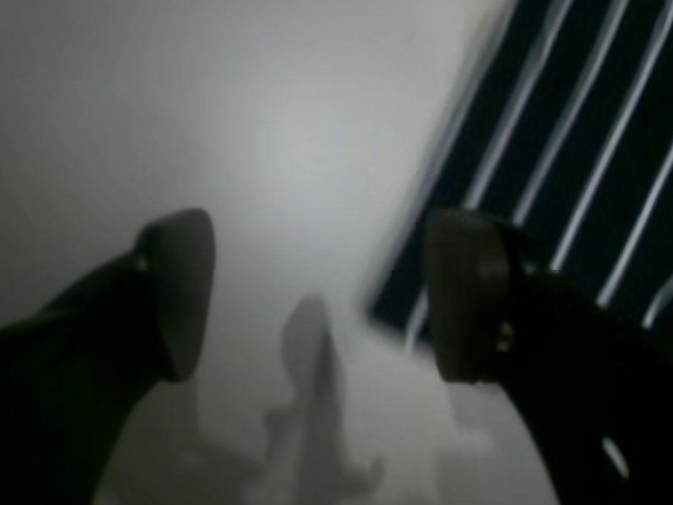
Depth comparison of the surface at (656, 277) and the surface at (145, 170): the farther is the surface at (145, 170).
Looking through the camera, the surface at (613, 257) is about 20.8 centimetres away.
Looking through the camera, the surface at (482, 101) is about 22.3 centimetres away.
